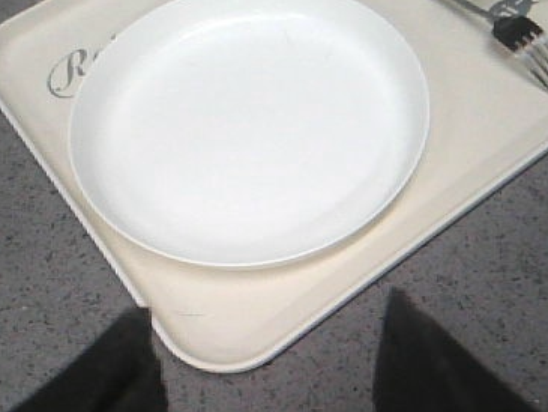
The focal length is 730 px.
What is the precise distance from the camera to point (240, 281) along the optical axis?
341 millimetres

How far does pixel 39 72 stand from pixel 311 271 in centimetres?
20.6

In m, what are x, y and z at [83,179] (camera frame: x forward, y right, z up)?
(0.361, -0.093, 0.013)

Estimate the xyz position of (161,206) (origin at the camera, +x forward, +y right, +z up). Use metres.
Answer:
(0.365, -0.056, 0.000)

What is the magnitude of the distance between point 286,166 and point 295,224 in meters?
0.035

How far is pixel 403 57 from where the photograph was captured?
0.385 m

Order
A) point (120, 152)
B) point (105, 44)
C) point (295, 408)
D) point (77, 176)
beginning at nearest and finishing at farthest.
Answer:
1. point (295, 408)
2. point (77, 176)
3. point (120, 152)
4. point (105, 44)

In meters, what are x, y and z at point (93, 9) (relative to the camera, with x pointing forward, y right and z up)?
(0.451, -0.110, 0.120)

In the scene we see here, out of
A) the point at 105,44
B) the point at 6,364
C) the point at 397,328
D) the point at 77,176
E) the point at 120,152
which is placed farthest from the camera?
the point at 105,44

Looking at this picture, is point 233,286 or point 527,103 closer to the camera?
point 233,286

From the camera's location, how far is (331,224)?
1.137ft

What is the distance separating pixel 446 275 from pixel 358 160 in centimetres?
7.3

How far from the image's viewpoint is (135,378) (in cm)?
10.1

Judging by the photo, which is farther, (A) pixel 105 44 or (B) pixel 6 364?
(A) pixel 105 44

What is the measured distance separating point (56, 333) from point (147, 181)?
86 mm

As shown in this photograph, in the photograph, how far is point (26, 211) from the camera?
377 mm

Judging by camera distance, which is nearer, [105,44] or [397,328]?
[397,328]

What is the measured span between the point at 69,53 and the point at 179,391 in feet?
0.721

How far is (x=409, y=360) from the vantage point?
0.357 ft

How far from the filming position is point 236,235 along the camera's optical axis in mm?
351

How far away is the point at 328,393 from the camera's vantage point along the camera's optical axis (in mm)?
311

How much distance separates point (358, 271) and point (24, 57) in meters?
0.240

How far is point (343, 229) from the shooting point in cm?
34.3
